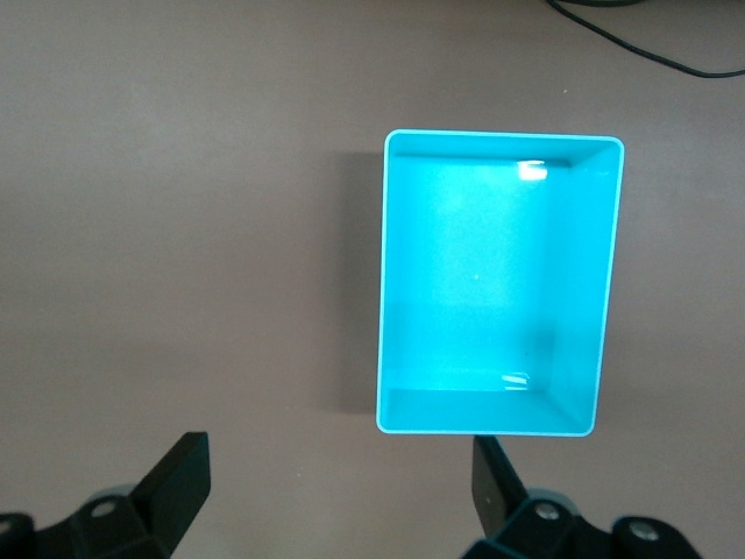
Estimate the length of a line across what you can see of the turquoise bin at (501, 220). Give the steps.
True span: about 25.0 cm
Edge pixels: (382, 280), (609, 288)
Span in the image = sqrt((609 - 382)^2 + (288 - 280)^2) = 227 px
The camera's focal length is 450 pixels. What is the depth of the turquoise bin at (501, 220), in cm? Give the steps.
Depth = focal length * true span / span in the image = 450 * 25.0 / 227 = 49.6 cm
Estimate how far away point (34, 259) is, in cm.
54.8
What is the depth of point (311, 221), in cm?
54.2
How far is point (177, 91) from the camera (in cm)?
51.5
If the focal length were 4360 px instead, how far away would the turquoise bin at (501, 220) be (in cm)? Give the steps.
Depth = focal length * true span / span in the image = 4360 * 25.0 / 227 = 480.2 cm
